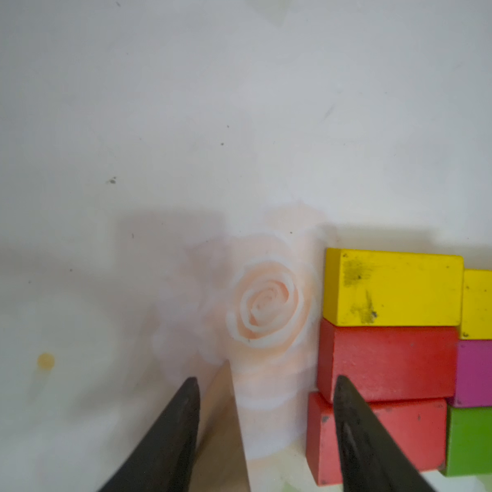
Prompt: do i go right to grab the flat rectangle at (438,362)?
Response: yep

